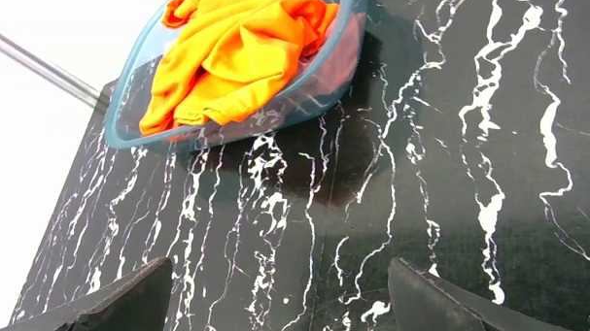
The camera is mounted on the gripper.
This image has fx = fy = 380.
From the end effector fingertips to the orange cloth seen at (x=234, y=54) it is 26.6 centimetres.
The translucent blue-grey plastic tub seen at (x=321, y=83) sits 21.5 centimetres from the gripper's fingertips.
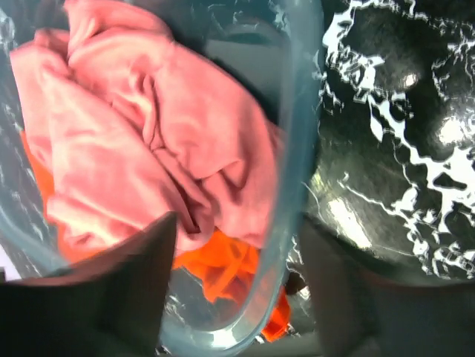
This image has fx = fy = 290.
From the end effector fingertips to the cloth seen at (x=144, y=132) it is 11.1 centimetres.
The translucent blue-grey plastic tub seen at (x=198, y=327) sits 28.2 centimetres from the gripper's fingertips.
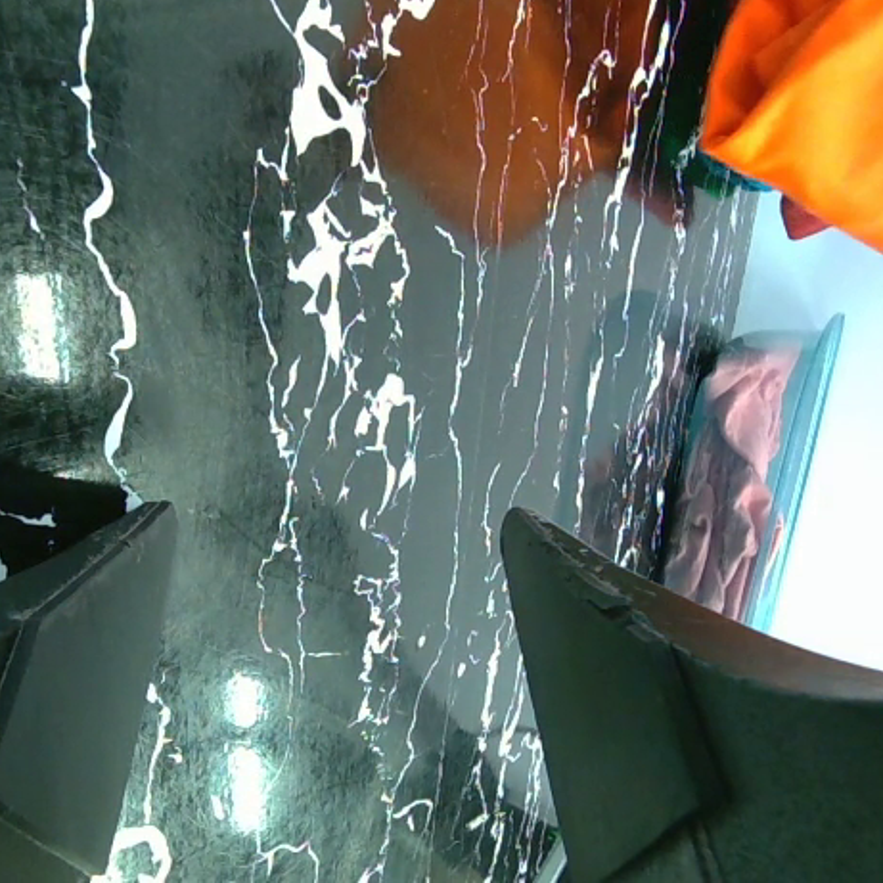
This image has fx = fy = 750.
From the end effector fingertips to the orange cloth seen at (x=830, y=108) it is 34.4 centimetres.
